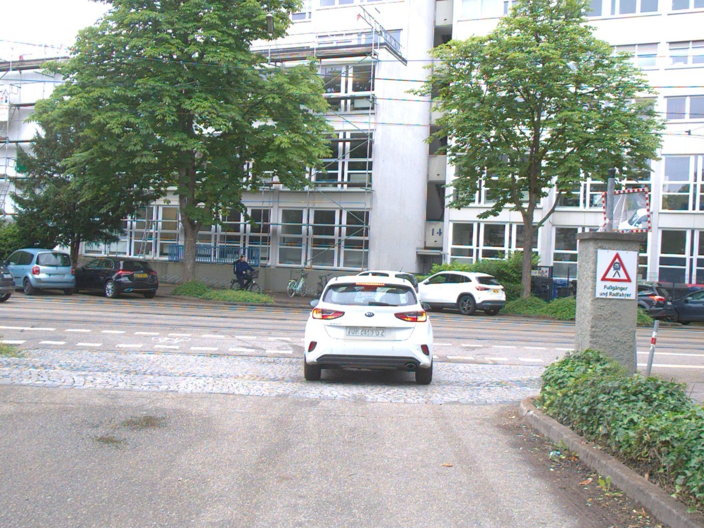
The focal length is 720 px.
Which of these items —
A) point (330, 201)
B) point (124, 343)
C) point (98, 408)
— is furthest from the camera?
point (330, 201)

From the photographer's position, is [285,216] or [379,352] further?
[285,216]

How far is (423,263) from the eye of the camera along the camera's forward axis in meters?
42.6

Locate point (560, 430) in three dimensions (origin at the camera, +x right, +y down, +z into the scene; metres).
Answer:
(1.84, 1.41, 6.40)

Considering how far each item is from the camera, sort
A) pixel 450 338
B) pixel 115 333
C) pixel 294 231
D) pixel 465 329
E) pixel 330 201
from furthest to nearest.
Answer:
pixel 294 231 → pixel 330 201 → pixel 465 329 → pixel 450 338 → pixel 115 333

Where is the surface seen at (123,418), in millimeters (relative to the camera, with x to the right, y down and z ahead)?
(-2166, 1391, 6869)

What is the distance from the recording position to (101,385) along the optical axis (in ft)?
28.3

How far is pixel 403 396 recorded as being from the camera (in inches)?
352

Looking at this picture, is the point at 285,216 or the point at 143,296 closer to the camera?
the point at 143,296

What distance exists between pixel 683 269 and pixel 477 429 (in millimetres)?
35157

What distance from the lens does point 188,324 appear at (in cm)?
1734

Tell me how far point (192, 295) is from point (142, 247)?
13.5 meters

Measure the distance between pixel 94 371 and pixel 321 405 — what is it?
3783 mm

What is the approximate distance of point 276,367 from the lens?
38.7ft

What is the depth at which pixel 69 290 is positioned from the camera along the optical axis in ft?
87.9

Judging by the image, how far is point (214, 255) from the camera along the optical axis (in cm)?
3917

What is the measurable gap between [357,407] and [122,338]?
26.5 ft

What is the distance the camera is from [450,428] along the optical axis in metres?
6.93

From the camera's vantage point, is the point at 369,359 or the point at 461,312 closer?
the point at 369,359

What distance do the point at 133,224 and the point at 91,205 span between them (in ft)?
33.9

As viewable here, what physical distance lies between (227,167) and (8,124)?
22266 mm

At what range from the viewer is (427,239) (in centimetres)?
4260

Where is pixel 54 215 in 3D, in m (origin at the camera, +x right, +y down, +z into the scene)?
(-12.80, -2.00, 31.15)
